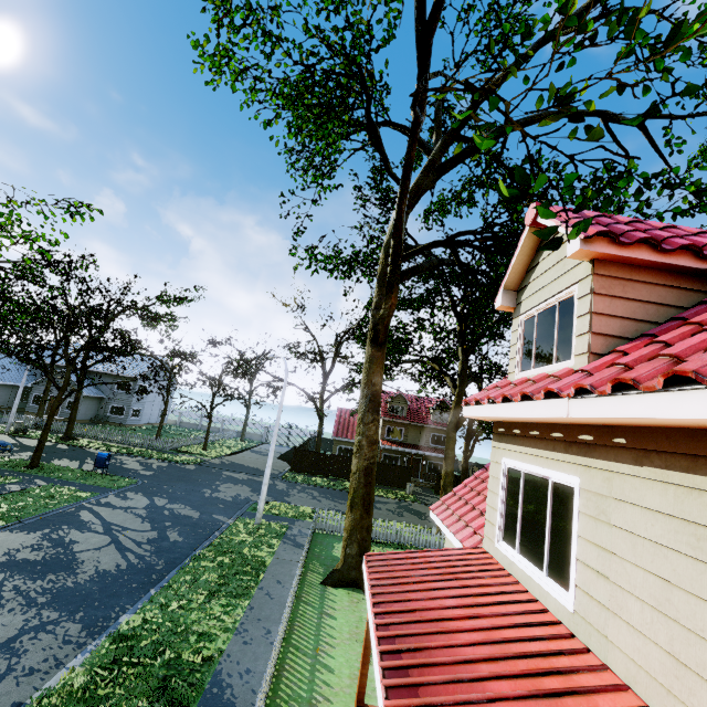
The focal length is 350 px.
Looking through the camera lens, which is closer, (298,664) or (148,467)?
(298,664)

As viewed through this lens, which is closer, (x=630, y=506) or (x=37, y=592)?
(x=630, y=506)

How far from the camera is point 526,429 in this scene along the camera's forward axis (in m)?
5.34

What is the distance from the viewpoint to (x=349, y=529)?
12.9m

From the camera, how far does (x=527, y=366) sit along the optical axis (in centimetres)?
572

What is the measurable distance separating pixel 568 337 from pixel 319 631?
9.94 meters

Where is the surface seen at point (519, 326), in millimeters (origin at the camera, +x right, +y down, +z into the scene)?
(2879, -469, 6121)

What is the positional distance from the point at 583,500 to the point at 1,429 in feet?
141

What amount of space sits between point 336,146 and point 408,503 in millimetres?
25252

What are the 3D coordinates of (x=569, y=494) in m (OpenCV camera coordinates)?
(2.58, 1.68, 4.21)

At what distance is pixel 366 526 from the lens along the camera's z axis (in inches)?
508

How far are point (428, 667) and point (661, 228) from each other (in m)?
6.32

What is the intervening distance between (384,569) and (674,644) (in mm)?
3553

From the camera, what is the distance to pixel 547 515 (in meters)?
4.53

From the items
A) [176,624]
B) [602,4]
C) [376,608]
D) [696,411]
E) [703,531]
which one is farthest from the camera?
[176,624]

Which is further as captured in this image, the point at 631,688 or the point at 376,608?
the point at 376,608

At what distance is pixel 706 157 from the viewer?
8.60 meters

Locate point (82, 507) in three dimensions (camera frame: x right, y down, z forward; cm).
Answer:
(-1237, 703, 1612)

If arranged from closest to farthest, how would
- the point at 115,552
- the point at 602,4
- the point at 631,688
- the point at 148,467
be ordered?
1. the point at 631,688
2. the point at 602,4
3. the point at 115,552
4. the point at 148,467

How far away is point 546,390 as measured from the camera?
3.96m

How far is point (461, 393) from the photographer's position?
21.5 m

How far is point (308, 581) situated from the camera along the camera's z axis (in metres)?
12.4

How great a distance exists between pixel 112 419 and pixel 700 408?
5241 centimetres
